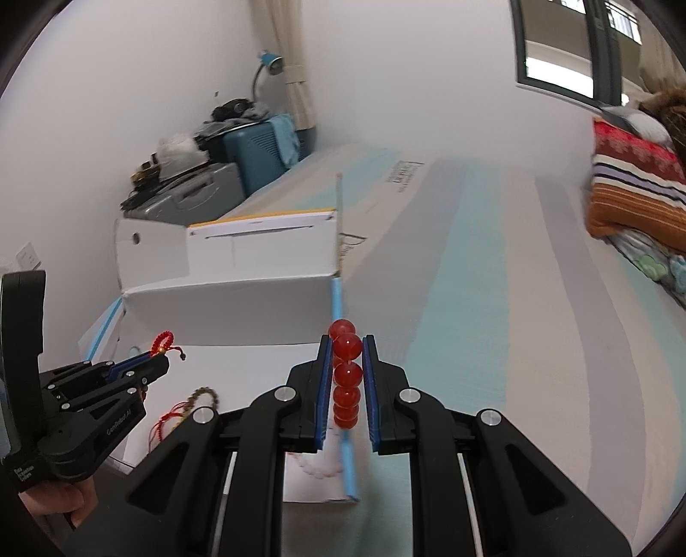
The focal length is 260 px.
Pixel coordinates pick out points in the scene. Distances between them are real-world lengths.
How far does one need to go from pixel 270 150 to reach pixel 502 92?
40.67 inches

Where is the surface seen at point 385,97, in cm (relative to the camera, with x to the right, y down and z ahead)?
(15.6, -82.2, 97.8)

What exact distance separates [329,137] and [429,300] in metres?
1.112

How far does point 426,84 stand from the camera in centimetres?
87.3

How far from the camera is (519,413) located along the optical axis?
25.0 centimetres

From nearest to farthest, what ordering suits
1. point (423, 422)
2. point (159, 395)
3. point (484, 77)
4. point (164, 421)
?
point (423, 422)
point (164, 421)
point (159, 395)
point (484, 77)

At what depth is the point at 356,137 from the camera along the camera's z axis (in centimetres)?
115.2

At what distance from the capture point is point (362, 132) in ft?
3.694

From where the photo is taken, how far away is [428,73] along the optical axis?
2.761 feet

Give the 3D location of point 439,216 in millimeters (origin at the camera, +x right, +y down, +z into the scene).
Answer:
(242, -173, 681)

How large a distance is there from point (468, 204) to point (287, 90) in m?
0.958

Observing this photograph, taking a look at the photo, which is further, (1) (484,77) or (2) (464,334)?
(1) (484,77)

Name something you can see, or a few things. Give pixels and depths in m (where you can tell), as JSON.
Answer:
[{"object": "red bead bracelet", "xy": [346, 369]}, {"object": "striped mattress", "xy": [514, 300], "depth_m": 0.413}, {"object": "box", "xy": [223, 300], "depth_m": 0.312}]

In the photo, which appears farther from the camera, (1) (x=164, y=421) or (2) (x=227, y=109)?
(2) (x=227, y=109)

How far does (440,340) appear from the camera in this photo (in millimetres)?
358

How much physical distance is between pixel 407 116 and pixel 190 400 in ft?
4.054

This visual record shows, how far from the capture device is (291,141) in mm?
1093

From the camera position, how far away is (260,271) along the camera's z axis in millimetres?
522
